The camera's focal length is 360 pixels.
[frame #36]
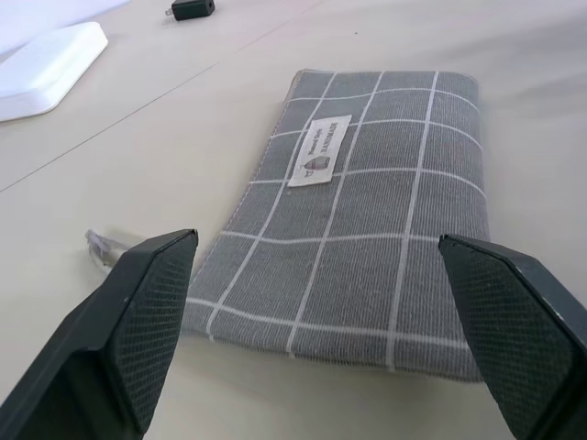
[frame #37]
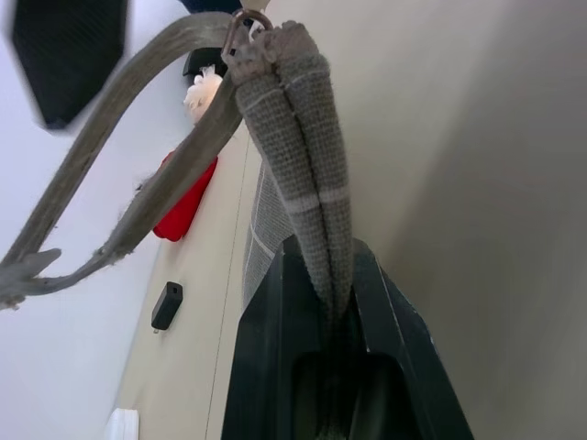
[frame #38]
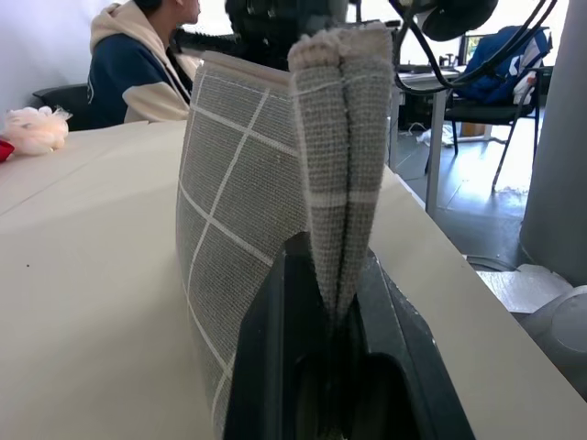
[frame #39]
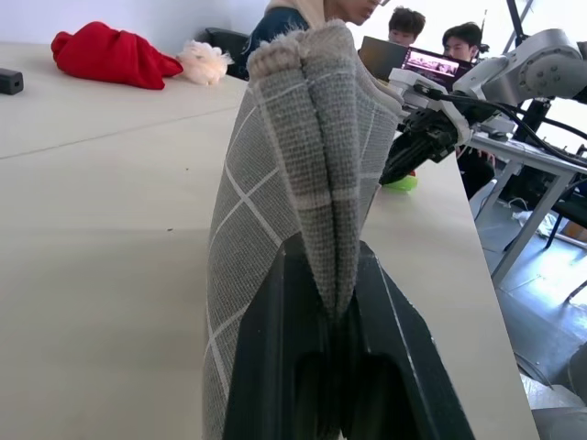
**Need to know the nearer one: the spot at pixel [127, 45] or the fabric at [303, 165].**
Pretty sure it's the fabric at [303, 165].

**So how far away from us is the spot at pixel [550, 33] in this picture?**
Roughly 37 cm.

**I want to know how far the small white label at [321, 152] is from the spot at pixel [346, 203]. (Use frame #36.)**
About 4 cm apart.

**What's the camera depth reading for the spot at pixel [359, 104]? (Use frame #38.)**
Depth: 6 cm.

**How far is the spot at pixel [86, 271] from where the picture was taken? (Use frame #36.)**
It's 19 cm away.

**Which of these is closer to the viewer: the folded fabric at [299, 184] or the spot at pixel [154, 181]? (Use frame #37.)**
Going with the folded fabric at [299, 184].

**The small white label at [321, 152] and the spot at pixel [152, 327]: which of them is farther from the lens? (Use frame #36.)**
I'd go with the small white label at [321, 152].

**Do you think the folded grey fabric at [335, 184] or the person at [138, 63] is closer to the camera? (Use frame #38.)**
The folded grey fabric is the nearer one.

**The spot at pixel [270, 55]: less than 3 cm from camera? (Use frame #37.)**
Nope

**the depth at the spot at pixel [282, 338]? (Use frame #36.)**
Roughly 13 cm.

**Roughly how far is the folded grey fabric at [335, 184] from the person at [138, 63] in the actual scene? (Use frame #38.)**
100 cm or so.

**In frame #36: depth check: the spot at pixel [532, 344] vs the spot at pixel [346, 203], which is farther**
The spot at pixel [346, 203] sits farther back.

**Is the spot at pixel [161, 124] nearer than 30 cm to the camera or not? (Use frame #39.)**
Nope

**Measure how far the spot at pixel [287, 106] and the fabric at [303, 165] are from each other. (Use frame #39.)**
Looks like 1 cm.

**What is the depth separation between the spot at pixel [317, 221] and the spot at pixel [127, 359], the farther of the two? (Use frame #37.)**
Depth difference is 59 cm.

